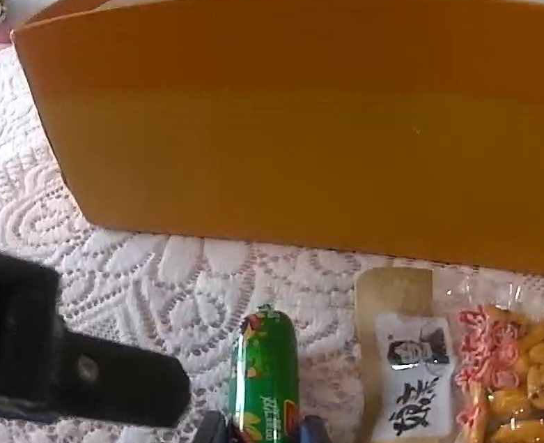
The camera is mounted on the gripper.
what depth is the point at (243, 58) at
[a] 5 in
[b] 7 in
[c] 3 in
-> [b]
Does the camera see the point at (120, 411) at a greater distance than the point at (260, 99)?
[a] No
[b] Yes
-> [a]
Find the distance between the point at (379, 86) and the camera.
[a] 5 in
[b] 10 in
[c] 7 in
[d] 15 in
-> [c]
Work out how far the point at (243, 58) is from the point at (61, 118).
[a] 16 in
[b] 32 in
[c] 4 in
[d] 8 in
-> [c]
Depth reading at the point at (61, 118)?
[a] 9 in
[b] 17 in
[c] 2 in
[d] 4 in
-> [a]
Looking at this photo, would you say the point at (48, 93) is nearer to the camera than the point at (375, 72)?
[a] No
[b] Yes
-> [a]
